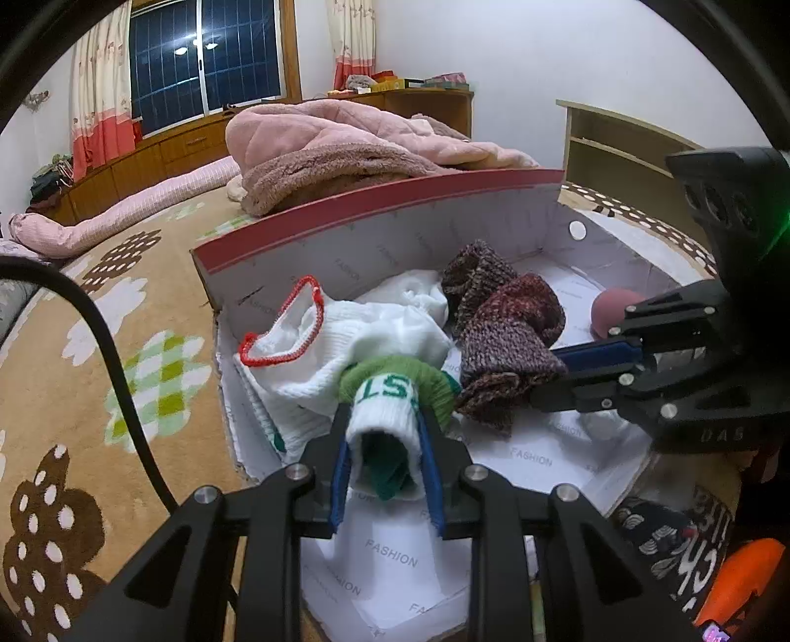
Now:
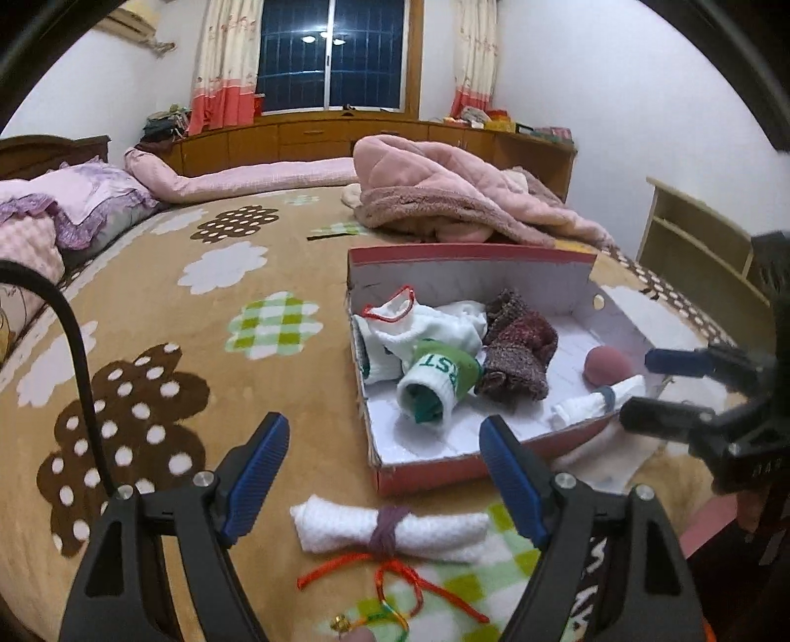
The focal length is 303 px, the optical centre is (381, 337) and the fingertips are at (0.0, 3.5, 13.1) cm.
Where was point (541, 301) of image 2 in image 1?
[505, 245]
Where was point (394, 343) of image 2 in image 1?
[308, 398]
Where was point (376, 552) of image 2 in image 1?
out of view
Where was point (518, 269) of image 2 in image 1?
[469, 208]
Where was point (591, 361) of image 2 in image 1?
[603, 315]
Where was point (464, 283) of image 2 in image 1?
[396, 248]
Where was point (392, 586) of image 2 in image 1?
out of view
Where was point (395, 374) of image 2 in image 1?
[323, 433]
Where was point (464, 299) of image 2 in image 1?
[403, 270]
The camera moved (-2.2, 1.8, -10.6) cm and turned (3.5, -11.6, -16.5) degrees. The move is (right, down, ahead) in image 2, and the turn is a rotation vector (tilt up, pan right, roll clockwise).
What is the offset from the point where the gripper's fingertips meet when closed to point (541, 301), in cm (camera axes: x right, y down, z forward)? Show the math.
Match in image 1: (505, 245)
Lens distortion: too large to triangulate
Depth by eye ≈ 31.1 cm
Right of the camera ≈ 18.3 cm
Down from the camera ≈ -4.1 cm
From the fingertips = (right, down, depth) - fingertips = (18.3, -4.1, 31.1) - (0.0, 3.5, 13.1) = (18.3, -7.6, 18.0) cm
Between the fingers? no
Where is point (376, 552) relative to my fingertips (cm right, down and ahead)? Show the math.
Match in image 1: out of view, so can't triangulate
Depth by eye ≈ 12.9 cm
Right of the camera ≈ -0.2 cm
Down from the camera ≈ 11.2 cm
From the fingertips = (right, down, depth) - fingertips = (-0.2, 11.2, 12.9) - (0.0, 3.5, 13.1) = (-0.2, 7.7, -0.2) cm
Between the fingers? no
